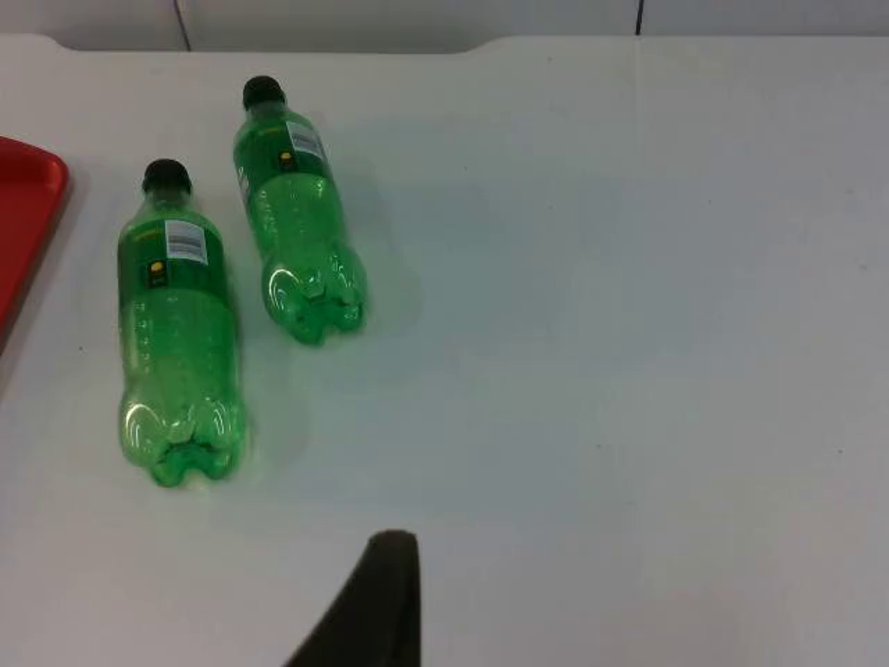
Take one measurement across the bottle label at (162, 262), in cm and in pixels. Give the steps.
Physical size ≈ 5.8 cm
Endpoints: (119, 263), (223, 261)
Size in pixels = √((223 − 119)² + (263 − 261)²) = 104 px
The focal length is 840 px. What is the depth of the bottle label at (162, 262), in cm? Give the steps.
Distance = focal length × physical size / size in pixels = 840 × 5.8 / 104 = 46.8 cm
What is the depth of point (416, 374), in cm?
49.9
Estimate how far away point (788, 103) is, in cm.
65.3
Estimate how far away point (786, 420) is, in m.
0.468
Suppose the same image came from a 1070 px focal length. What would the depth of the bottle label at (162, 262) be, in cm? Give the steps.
Distance = focal length × physical size / size in pixels = 1070 × 5.8 / 104 = 59.7 cm
